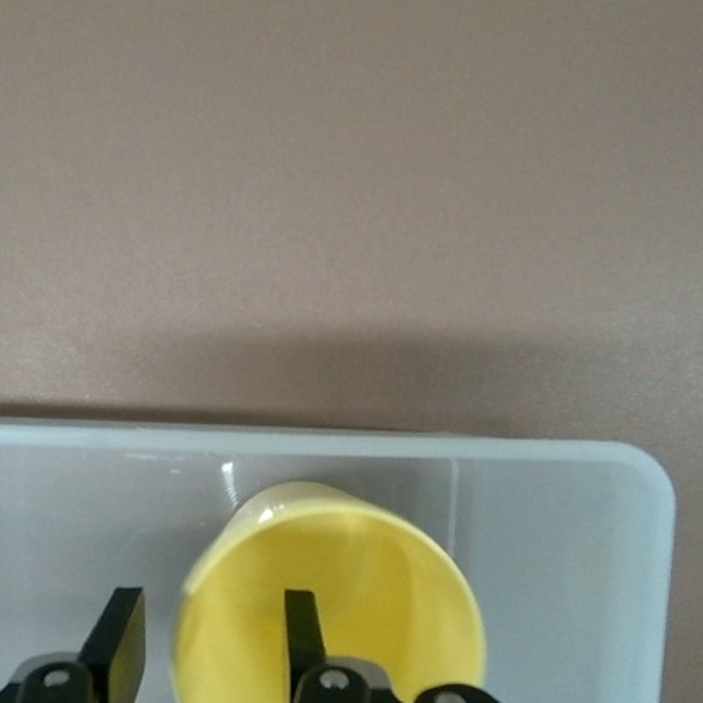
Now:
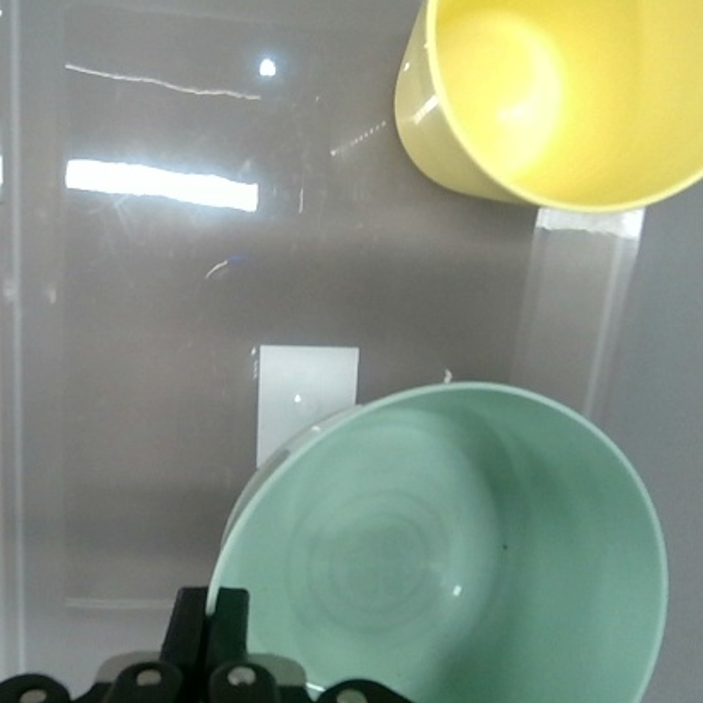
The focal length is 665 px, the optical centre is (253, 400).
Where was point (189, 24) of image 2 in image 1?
[41, 496]
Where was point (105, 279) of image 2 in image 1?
out of view
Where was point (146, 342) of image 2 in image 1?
out of view
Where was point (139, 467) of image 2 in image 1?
out of view
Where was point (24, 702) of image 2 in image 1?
on the gripper
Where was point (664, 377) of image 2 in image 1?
out of view
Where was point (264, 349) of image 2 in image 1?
out of view
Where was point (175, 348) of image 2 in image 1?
out of view
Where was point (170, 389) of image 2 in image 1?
out of view
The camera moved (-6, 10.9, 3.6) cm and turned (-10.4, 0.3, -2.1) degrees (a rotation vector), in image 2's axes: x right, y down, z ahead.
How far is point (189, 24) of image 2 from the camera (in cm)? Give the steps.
Same point in image 1: (41, 496)
Lens distortion: small
Corrected for the turn = (41, 496) rotated by (10.4, -0.3, 2.1) degrees = (38, 367)
Parallax in y = 367 − 24 = 343 px
Pixels from centre = 367 − 400 = -33 px
Depth = (focal length × move down − pixels from centre × move ahead) ÷ parallax = (665 × 10.9 − (-33) × 3.6) ÷ 343 = (7248.5 − (-118.8)) ÷ 343 = 7367.3 ÷ 343 = 21.5 cm
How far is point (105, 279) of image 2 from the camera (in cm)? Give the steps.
Same point in image 1: out of view, so can't triangulate
Depth ≈ 23.0 cm
